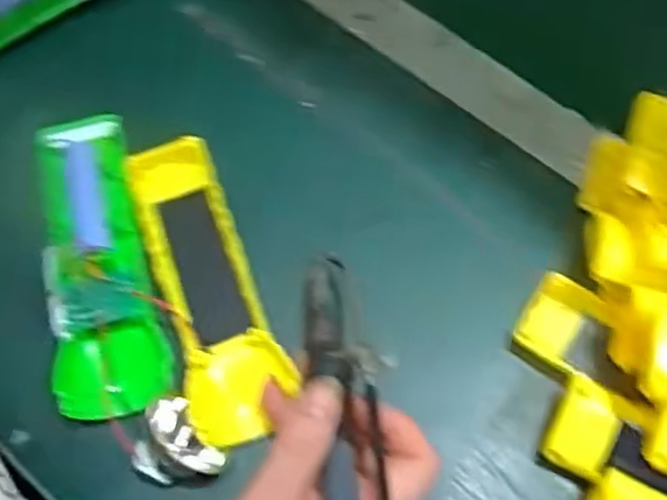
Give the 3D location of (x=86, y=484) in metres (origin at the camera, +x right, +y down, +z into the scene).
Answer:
(-0.118, 0.112, 0.396)

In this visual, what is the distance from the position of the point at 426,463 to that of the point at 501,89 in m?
0.238

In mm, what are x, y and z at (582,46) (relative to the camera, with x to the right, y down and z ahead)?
(227, -186, 692)

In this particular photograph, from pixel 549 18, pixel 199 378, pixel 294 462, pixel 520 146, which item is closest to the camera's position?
pixel 294 462

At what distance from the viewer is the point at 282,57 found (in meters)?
0.485

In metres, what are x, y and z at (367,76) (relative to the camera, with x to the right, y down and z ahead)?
(0.021, -0.108, 0.480)

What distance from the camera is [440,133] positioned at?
46.3 centimetres

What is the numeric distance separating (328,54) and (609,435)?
0.275 meters

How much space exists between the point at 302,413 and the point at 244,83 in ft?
0.763

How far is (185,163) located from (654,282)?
0.260m

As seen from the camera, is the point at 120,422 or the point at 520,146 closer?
the point at 120,422

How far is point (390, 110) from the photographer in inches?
18.45

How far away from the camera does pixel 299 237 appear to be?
0.463 metres

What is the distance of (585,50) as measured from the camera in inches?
27.27

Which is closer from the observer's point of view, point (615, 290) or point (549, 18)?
point (615, 290)

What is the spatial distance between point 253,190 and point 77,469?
17.5 cm

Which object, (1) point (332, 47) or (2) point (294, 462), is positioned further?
(1) point (332, 47)

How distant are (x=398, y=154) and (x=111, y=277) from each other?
17.5cm

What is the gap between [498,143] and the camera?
0.458 metres

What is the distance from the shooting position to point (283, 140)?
1.530ft

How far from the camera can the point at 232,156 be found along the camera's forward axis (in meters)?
0.470

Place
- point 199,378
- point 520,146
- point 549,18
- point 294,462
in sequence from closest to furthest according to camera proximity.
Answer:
point 294,462 < point 199,378 < point 520,146 < point 549,18

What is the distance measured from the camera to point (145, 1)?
1.649ft
